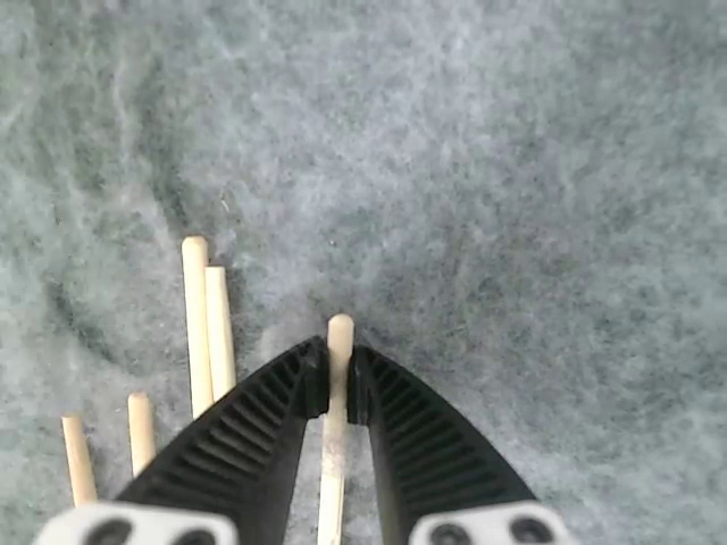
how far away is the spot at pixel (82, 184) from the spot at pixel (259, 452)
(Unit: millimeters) 88 mm.
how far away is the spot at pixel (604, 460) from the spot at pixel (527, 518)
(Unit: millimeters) 52 mm.
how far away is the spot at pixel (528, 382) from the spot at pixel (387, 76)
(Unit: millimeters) 77 mm.
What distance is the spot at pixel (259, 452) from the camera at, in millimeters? 92 mm.
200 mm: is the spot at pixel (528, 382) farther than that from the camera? No.
